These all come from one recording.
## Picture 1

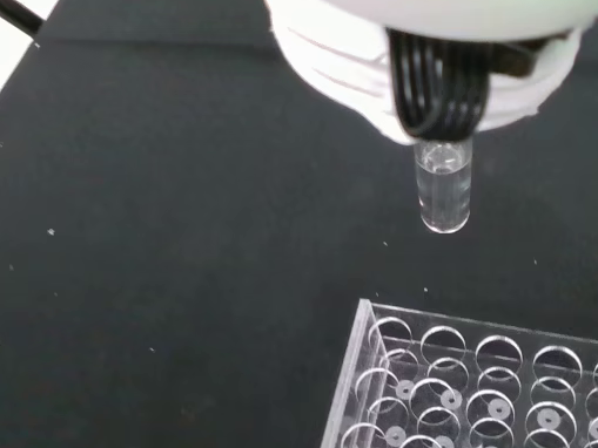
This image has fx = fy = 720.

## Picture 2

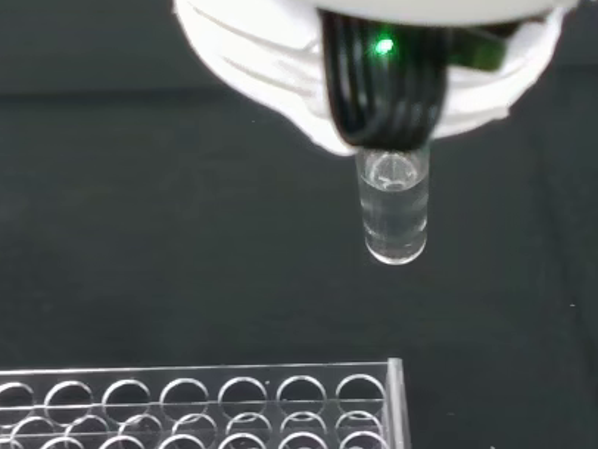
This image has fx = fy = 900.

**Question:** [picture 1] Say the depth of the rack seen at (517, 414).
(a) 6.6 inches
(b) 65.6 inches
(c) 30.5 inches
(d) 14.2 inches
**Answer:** (d)

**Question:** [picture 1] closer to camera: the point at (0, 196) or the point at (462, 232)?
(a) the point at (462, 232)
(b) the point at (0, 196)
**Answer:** (a)

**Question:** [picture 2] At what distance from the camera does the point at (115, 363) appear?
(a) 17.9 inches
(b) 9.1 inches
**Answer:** (a)

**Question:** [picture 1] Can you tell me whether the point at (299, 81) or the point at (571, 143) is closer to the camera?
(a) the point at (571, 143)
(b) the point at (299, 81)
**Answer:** (a)

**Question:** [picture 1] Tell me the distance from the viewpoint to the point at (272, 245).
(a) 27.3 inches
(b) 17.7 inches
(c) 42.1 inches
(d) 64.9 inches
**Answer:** (b)

